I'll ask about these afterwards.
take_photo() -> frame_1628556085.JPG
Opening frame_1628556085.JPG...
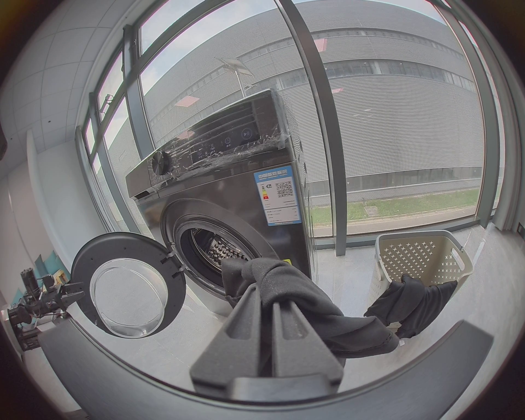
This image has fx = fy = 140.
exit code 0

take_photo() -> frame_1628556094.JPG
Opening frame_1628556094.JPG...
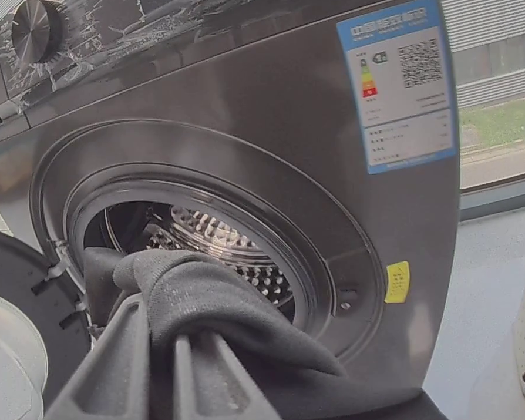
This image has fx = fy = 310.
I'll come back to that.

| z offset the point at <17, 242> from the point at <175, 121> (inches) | 4.4 |
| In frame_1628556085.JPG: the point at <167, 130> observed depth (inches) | 39.6 |
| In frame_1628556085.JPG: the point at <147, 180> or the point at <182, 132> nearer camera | point at <182, 132> |
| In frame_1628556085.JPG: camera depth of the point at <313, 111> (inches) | 25.8 |
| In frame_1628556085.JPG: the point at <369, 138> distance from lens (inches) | 25.1 |
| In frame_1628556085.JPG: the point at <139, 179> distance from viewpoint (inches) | 13.9 |
